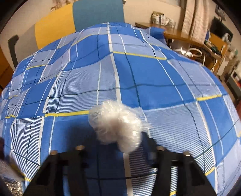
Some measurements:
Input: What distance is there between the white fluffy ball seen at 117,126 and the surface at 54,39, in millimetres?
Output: That's roughly 811 mm.
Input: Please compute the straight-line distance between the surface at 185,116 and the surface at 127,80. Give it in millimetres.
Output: Estimated: 135 mm.
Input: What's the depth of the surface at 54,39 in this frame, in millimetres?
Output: 442 mm from the camera.
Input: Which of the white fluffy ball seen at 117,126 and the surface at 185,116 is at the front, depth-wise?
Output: It's the white fluffy ball seen at 117,126.
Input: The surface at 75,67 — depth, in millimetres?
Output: The camera is 244 mm from the surface at 75,67.
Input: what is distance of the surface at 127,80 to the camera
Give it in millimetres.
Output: 183 mm from the camera.
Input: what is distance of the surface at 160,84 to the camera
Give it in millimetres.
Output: Roughly 179 mm from the viewpoint.
